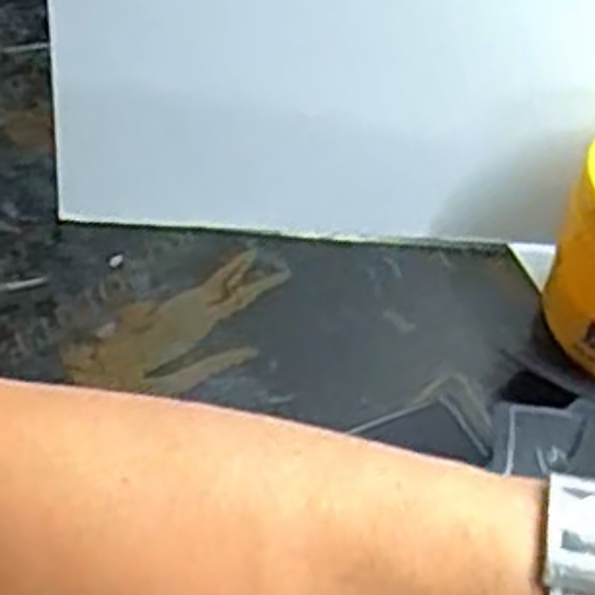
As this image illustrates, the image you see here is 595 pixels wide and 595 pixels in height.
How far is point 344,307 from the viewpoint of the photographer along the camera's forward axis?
51.8 cm

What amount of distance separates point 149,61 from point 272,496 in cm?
26.7

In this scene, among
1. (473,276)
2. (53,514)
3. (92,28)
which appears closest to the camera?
(53,514)

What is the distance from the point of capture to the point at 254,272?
52.9 centimetres

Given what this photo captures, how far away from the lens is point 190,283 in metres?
0.523

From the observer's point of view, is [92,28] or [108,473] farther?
[92,28]

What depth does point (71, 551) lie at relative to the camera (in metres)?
0.276

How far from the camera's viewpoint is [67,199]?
53.6 centimetres

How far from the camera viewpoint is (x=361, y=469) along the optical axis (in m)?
0.297

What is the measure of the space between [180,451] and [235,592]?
36mm

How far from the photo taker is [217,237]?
54.7 cm

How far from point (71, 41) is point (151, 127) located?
0.055 meters

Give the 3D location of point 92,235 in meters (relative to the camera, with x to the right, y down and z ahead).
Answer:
(-0.095, -0.029, 0.541)

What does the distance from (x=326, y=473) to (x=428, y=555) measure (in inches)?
1.26

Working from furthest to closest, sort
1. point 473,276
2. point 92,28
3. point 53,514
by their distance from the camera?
point 473,276, point 92,28, point 53,514

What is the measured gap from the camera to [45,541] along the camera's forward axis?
275 mm

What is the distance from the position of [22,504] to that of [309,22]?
28.7 cm

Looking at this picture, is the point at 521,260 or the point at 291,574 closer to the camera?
the point at 291,574

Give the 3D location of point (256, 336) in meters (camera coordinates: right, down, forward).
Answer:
(-0.018, 0.017, 0.506)

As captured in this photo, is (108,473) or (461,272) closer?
(108,473)

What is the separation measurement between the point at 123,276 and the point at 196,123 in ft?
0.249

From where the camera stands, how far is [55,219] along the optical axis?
21.25 inches

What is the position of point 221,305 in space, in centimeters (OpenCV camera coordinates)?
(-3.4, 0.3, 51.6)
